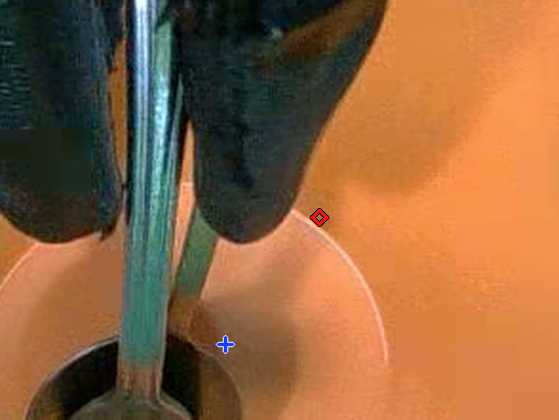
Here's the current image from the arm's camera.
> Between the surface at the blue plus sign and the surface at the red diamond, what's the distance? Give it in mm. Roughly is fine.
Approximately 31 mm
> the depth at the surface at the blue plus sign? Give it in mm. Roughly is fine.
Approximately 151 mm
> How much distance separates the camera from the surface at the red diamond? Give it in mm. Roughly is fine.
Approximately 155 mm
